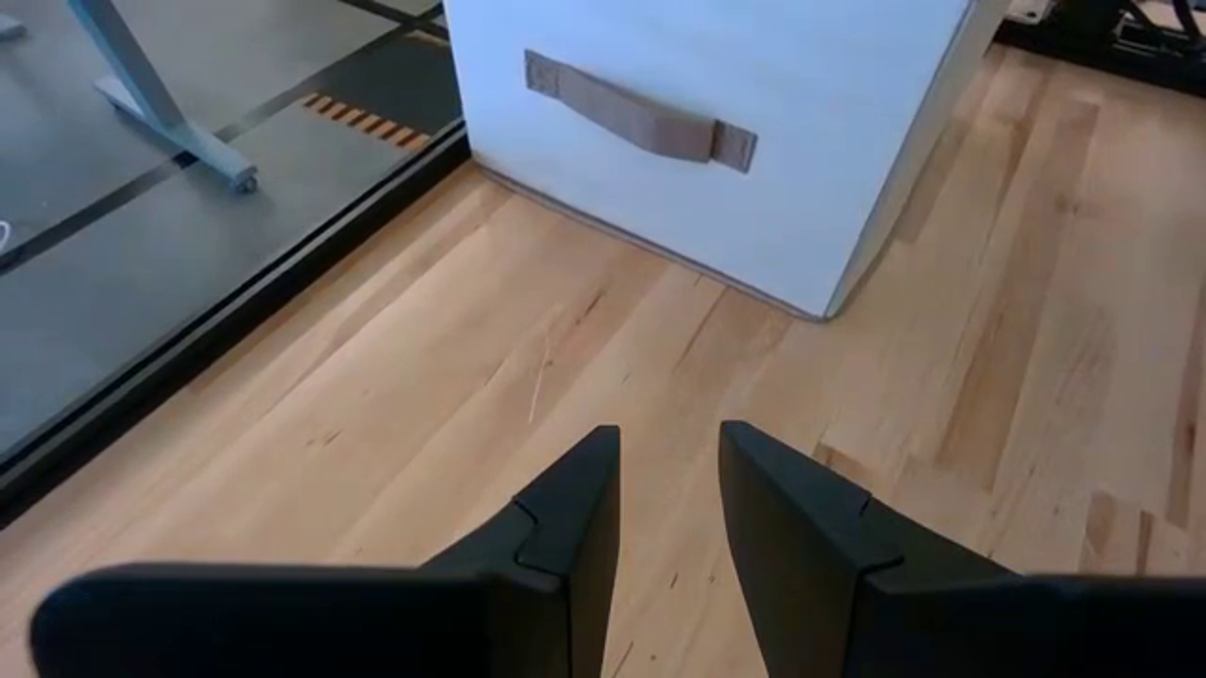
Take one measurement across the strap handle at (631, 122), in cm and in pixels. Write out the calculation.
Physical size ≈ 2.6 cm
Edge pixels: (626, 139), (642, 95)
Size in the image = sqrt((642 - 626)^2 + (139 - 95)^2) = 47 px
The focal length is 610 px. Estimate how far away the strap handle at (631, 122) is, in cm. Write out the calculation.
Depth = focal length * physical size / size in the image = 610 * 2.6 / 47 = 33.7 cm
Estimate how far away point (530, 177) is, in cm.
43.4
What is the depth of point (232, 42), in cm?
232.1
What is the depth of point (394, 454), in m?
0.330
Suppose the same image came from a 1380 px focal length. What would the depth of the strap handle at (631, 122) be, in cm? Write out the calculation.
Depth = focal length * physical size / size in the image = 1380 * 2.6 / 47 = 76.3 cm
